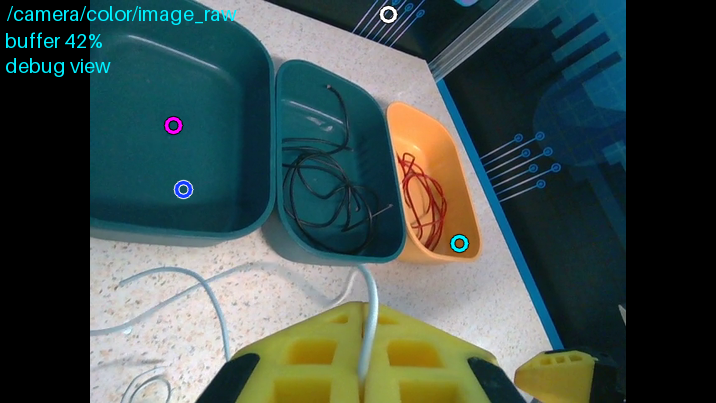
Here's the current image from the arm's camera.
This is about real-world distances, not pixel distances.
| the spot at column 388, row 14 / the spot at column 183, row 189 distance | 20 in. |
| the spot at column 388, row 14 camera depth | 24 in. |
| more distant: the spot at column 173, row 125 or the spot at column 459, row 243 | The spot at column 459, row 243. |
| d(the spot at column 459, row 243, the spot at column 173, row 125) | 16 in. |
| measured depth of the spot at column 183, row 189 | 12 in. |
